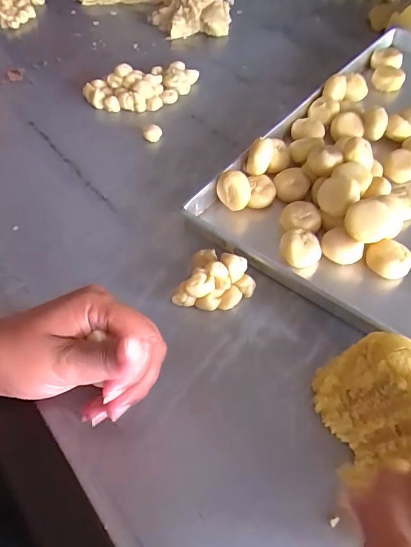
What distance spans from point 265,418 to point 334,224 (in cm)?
20.2

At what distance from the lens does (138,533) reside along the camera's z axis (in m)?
0.25

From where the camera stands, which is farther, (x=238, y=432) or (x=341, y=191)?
(x=341, y=191)

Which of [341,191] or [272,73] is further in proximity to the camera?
[272,73]

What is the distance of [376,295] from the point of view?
1.272 ft

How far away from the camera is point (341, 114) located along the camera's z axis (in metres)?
0.49

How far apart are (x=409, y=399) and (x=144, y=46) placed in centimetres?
67.1

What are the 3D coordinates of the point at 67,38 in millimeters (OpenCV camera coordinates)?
(-256, -437, 740)

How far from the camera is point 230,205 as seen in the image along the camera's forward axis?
421 millimetres

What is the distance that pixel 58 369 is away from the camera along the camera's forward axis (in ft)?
0.76

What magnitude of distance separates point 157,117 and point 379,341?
42.6 centimetres

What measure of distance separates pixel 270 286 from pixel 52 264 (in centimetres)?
20.8

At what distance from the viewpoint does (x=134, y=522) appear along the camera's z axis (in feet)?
0.82

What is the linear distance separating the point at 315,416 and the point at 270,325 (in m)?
0.08

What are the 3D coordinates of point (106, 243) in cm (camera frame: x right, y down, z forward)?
(-9.9, -3.0, 40.1)

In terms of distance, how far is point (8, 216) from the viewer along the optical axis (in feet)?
1.38

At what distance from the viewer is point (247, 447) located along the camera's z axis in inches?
11.24

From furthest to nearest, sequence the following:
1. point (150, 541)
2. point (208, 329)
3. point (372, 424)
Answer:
1. point (208, 329)
2. point (372, 424)
3. point (150, 541)

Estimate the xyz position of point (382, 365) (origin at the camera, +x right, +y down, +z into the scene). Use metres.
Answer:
(0.117, 0.061, 0.264)

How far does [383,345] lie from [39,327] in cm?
22.5

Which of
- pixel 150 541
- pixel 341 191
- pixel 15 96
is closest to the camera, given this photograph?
pixel 150 541

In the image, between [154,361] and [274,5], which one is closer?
[154,361]

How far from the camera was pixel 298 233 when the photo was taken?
14.94 inches
